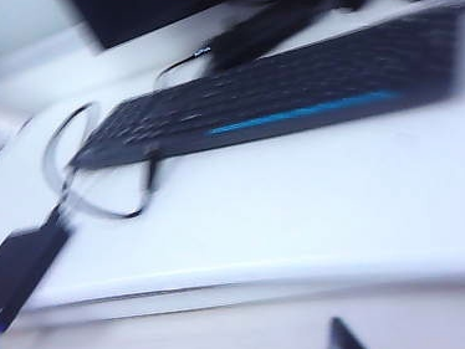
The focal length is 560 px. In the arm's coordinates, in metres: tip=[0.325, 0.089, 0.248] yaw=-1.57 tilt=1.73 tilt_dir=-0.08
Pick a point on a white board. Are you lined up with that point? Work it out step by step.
White board: pixel (335, 206)
Going straight down, the gripper lands: below the picture
Error right in the picture: about 0.015 m
Error up in the picture: about 0.269 m
Picture right, in the arm's axes = (cos(yaw), sin(yaw)) = (cos(-1.57), sin(-1.57)) = (0.001, -1.000)
Picture up, in the arm's axes = (-sin(yaw), cos(yaw)) = (1.000, 0.001)
Move = error right * picture right + error up * picture up = 0.015 * (0.001, -1.000) + 0.269 * (1.000, 0.001) = (0.269, -0.015) m
Goal = tip + move = (0.325, 0.089) + (0.269, -0.015) = (0.594, 0.074) m
Length of the move = sqrt(0.269^2 + (-0.015)^2) = 0.269 m
Lined up (within 0.02 m)? 0.269 >= 0.02, so no
